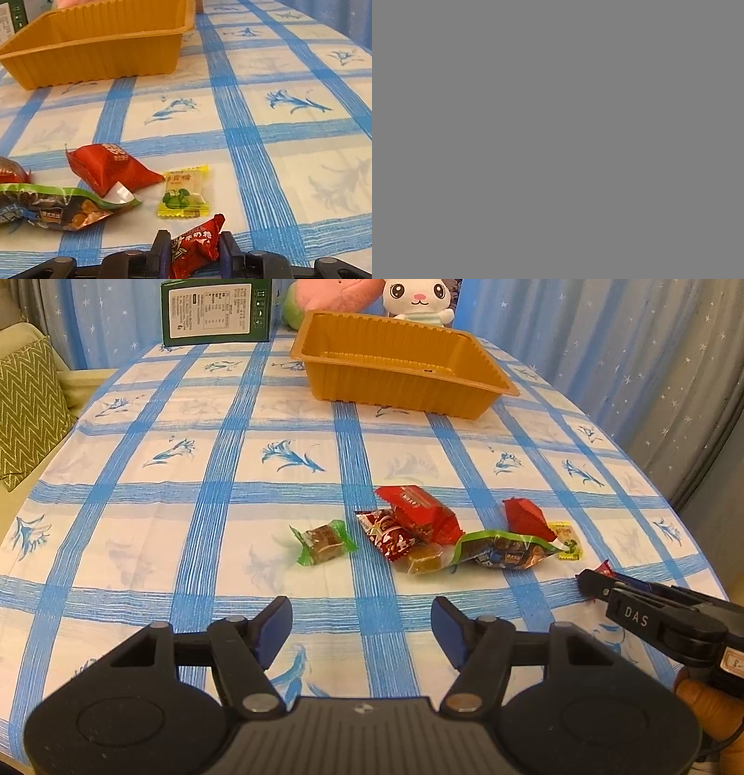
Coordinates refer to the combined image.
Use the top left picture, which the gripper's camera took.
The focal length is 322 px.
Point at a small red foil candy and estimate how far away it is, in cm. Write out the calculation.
Position in the image: (196, 248)
Opposite edges: (186, 231), (206, 265)
Size in pixels = sqrt((206 - 186)**2 + (265 - 231)**2) = 39 px
Physical size ~ 1.8 cm
Depth = focal length * physical size / size in pixels = 322 * 1.8 / 39 = 14.9 cm
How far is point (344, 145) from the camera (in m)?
0.237
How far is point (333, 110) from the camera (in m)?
0.281
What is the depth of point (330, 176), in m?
0.212
